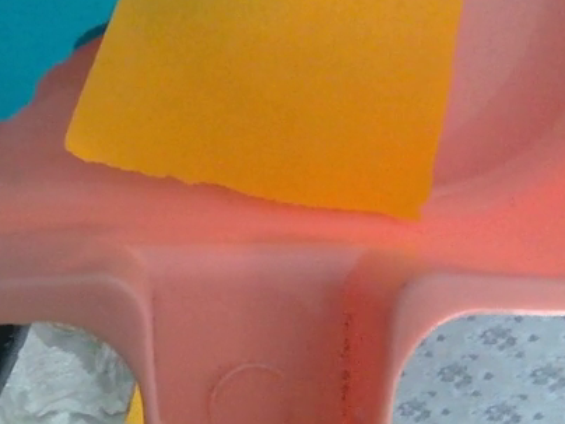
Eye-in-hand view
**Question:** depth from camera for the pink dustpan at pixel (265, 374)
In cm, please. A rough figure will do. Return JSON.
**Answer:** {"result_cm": 6}

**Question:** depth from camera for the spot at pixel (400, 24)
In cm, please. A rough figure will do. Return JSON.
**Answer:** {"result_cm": 8}

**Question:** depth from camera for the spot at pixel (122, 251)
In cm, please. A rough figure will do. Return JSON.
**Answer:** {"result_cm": 6}

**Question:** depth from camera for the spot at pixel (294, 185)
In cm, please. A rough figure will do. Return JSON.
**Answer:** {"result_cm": 8}

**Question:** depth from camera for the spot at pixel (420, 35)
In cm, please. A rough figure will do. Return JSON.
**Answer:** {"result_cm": 8}

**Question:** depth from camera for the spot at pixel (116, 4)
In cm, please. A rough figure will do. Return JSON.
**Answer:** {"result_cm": 8}

